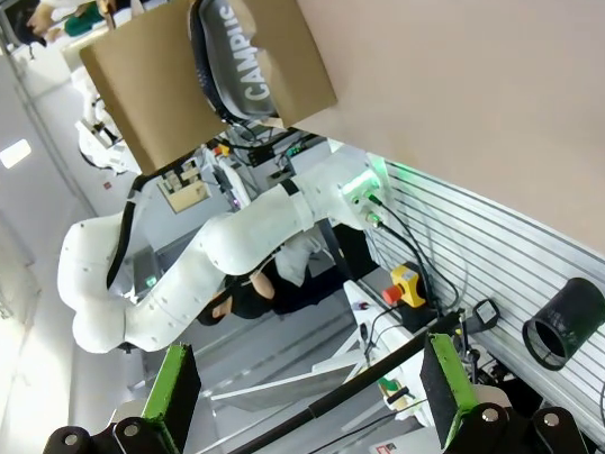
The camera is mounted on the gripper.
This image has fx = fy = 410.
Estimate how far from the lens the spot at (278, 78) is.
It's roughly 0.495 m from the lens.
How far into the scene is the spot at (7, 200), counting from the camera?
It's about 3.023 m away.
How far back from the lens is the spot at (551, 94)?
Looks like 0.234 m.
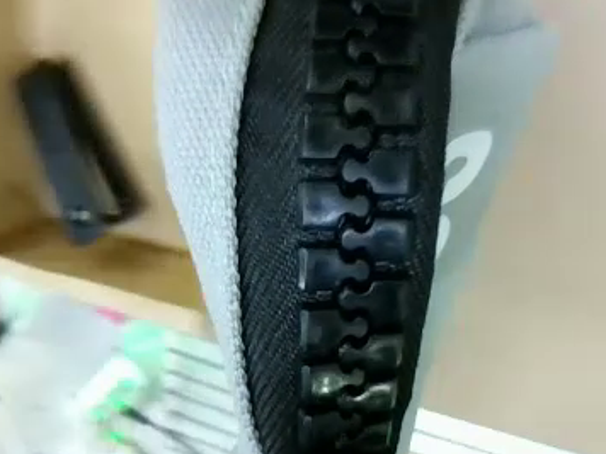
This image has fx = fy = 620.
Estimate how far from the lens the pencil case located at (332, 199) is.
It's roughly 0.080 m from the lens.
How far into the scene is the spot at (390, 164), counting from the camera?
It's about 0.080 m away.
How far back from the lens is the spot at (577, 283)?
Looks like 0.335 m.
